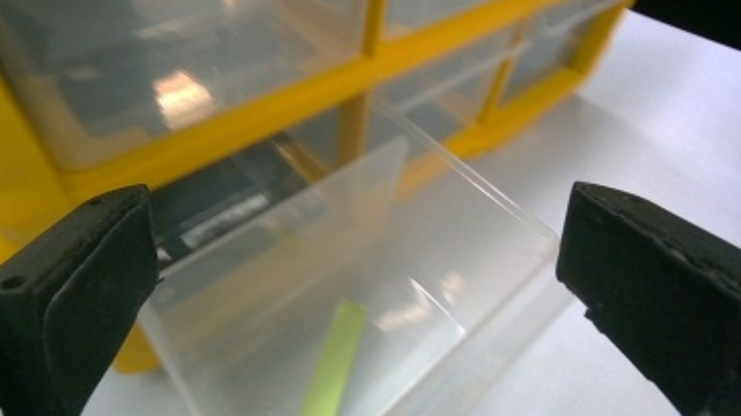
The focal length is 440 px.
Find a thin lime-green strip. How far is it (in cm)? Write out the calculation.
Pixel: (332, 374)
Endpoints: (322, 356), (352, 366)
Apparent size = sqrt((352 - 322)^2 + (366 - 356)^2) = 32 px
Actual size ≈ 1.3 cm
Depth = focal length * actual size / apparent size = 440 * 1.3 / 32 = 17.9 cm
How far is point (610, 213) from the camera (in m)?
0.078
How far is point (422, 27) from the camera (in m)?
0.191
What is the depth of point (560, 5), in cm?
24.9
